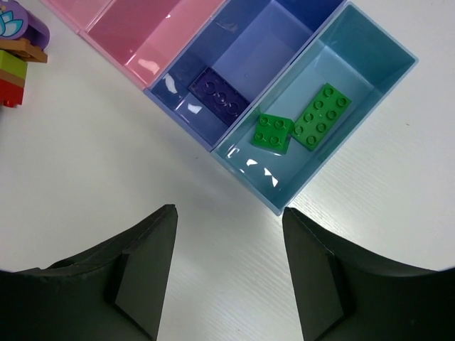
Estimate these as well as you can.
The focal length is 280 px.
> Numbering them 1 and 2 from the right in this photo, which gets number 1, the longer green lego located at x=321, y=117 or the dark blue-purple lego located at x=219, y=96?
the longer green lego
> Which direction, left or right as seen by the camera, moves the dark blue-purple lego located at x=219, y=96 horizontally farther from the longer green lego located at x=321, y=117?
left
> Which side border of the image, right or left, has more space between it and the light blue end bin located at x=370, y=64?
left
